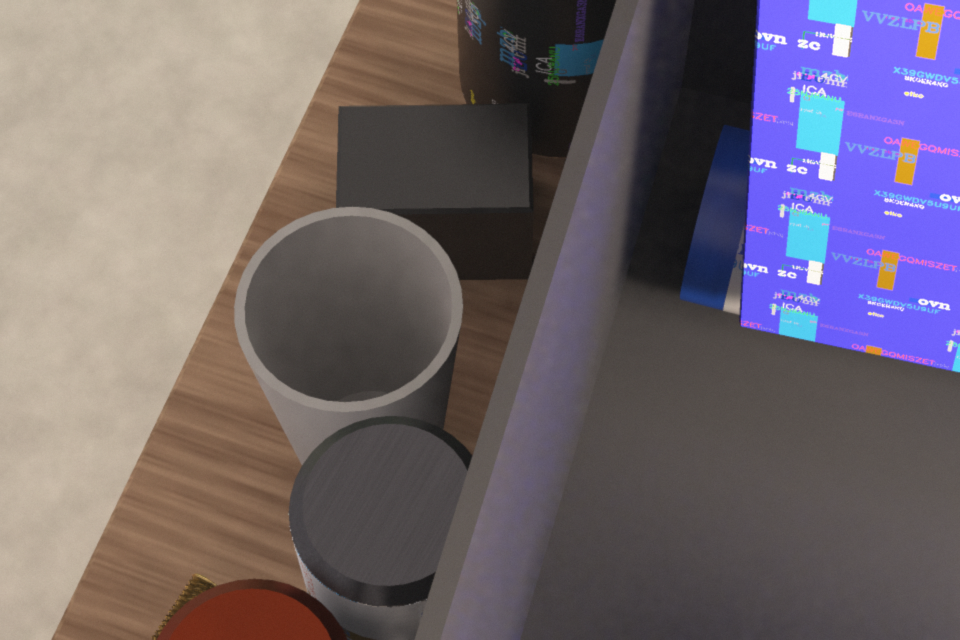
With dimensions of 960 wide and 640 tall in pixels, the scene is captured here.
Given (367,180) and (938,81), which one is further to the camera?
(367,180)

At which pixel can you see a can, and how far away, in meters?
(376, 521), 0.510 meters

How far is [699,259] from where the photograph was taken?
25.13 inches

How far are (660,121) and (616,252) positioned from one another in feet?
0.217

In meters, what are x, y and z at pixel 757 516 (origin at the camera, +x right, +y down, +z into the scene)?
(0.092, 0.065, 0.648)

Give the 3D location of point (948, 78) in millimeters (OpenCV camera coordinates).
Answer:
(114, -59, 480)

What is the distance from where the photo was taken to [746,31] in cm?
68.0

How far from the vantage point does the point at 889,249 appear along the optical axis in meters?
0.549

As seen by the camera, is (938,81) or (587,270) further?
(587,270)

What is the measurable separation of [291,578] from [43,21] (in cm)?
115.4

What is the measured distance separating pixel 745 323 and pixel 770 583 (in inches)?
3.60

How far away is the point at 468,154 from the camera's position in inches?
25.76

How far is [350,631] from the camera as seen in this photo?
0.533m

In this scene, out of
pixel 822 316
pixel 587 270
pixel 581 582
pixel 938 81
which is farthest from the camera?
pixel 581 582

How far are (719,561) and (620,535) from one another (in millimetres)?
33

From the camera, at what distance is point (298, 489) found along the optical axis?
0.516 meters

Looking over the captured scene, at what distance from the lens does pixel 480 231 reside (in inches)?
25.88

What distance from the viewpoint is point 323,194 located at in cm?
70.7
